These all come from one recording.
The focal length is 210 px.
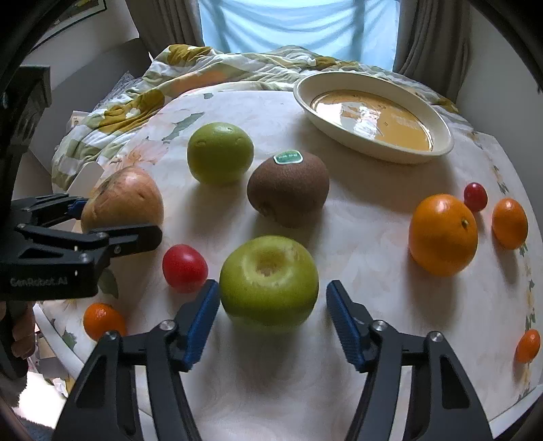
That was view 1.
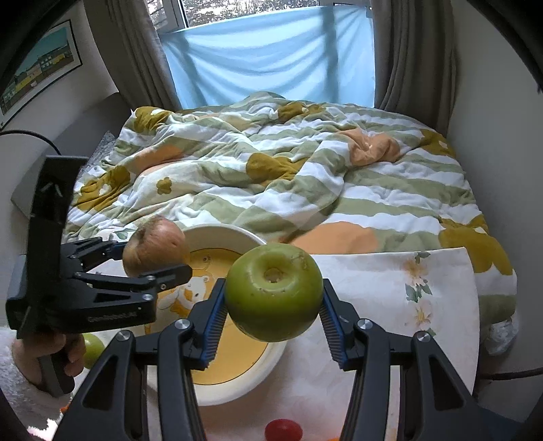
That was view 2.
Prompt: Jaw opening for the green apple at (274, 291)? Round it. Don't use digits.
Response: Two inches

